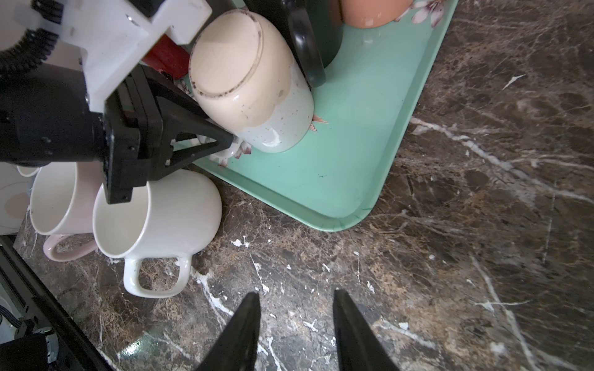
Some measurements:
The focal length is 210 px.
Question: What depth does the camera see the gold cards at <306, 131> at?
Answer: I don't see any gold cards in this image.

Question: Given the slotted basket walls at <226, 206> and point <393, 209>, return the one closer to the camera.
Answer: I can't tell, because I don't see any slotted basket walls.

Question: Where in the image do you see a pink mug, and how far from the camera (in mm)?
Answer: <61, 198>, 229 mm

